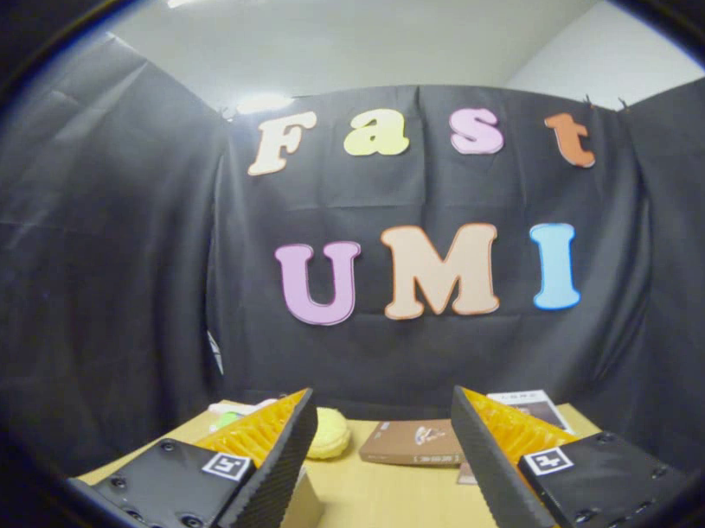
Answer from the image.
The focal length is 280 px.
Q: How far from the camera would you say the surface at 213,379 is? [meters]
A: The depth is 1.023 meters.
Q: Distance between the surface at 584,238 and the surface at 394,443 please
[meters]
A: That's roughly 0.936 meters.
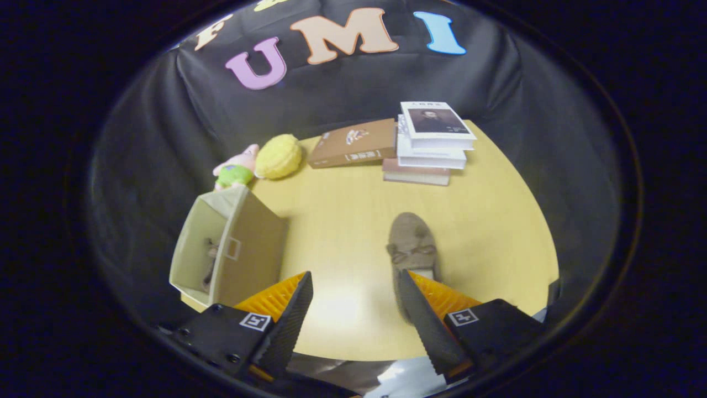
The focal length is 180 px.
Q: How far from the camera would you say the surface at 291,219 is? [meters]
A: The depth is 0.461 meters.
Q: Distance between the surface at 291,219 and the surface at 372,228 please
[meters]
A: That's roughly 0.219 meters.
